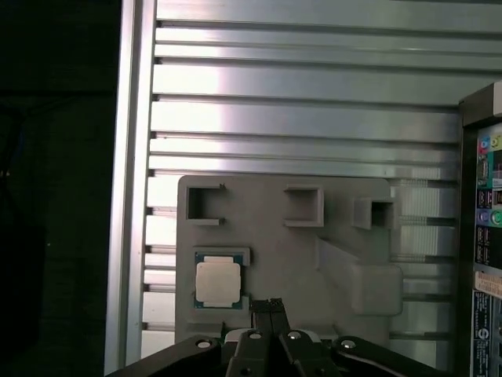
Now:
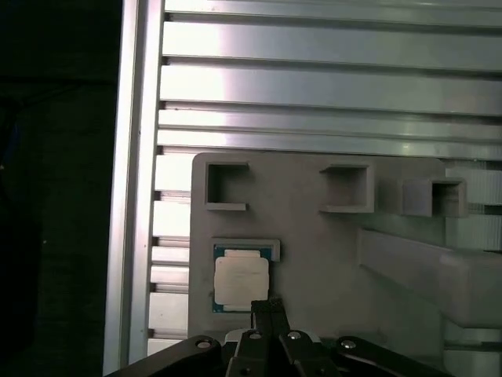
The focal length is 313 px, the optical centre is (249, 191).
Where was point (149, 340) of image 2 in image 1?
[143, 332]
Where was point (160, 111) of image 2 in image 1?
[151, 140]
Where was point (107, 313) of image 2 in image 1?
[107, 310]
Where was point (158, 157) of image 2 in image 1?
[149, 179]
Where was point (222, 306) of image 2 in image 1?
[202, 303]
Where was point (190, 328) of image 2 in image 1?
[177, 322]
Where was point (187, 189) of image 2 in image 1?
[174, 205]
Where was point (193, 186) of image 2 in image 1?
[178, 204]
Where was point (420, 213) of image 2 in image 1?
[362, 226]
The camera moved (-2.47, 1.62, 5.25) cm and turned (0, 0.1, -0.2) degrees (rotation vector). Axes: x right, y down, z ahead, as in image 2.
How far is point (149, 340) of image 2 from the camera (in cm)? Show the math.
In image 1: (143, 332)
Lens distortion: small
Without the rotation = (143, 332) rotated by (0, -0.1, 0.2) degrees = (142, 332)
Parallax in y = 332 - 340 = -8 px, too small to triangulate
Estimated depth ≈ 27.0 cm
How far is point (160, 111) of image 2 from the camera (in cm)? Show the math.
In image 1: (151, 140)
Lens distortion: small
Without the rotation = (151, 140) rotated by (0, -0.1, 0.2) degrees = (151, 140)
Parallax in y = 140 - 111 = 29 px
Pixels from centre = 140 - 191 = -51 px
Depth = (focal length × move down - pixels from centre × move ahead) / parallax = (313 × 1.62 - (-51) × 5.25) / 29 = (507.06 - (-267.75)) / 29 = 774.81 / 29 = 26.7 cm
